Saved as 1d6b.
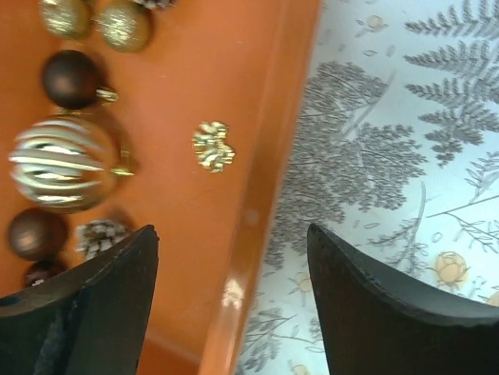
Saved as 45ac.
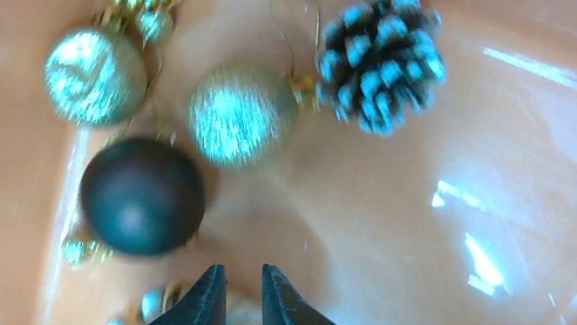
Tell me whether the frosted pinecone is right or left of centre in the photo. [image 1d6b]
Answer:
left
